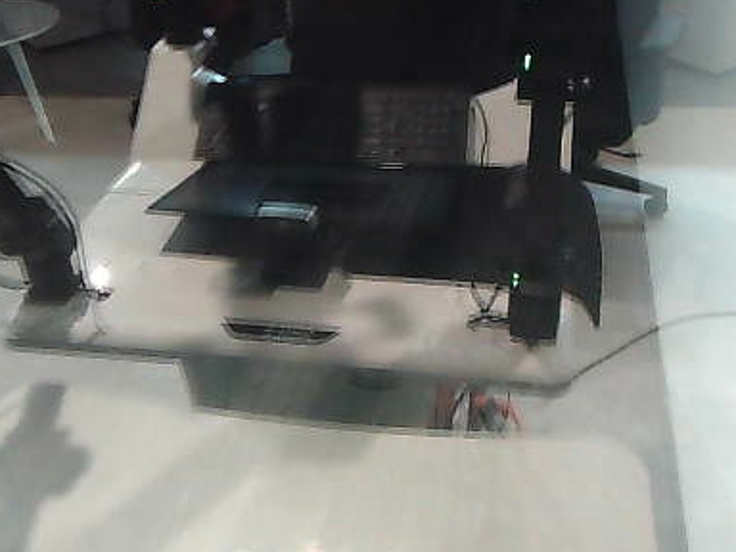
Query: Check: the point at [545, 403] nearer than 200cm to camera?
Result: yes
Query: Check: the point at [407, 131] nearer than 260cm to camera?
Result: yes
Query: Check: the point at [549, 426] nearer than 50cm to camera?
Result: no
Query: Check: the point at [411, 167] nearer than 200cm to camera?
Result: yes
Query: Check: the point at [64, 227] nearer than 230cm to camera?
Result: yes
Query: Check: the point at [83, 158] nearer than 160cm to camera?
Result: no
